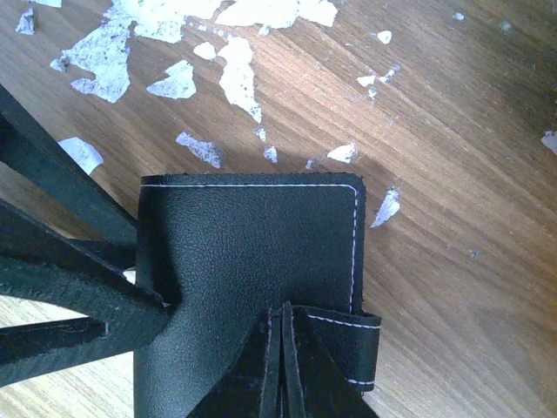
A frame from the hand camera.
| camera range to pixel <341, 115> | 11.8 centimeters |
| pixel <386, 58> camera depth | 11.6 centimeters |
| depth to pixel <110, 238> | 11.5 centimeters |
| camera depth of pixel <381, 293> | 11.8 centimeters |
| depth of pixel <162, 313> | 9.6 centimeters |
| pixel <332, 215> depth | 9.9 centimeters |
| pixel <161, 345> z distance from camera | 10.6 centimeters |
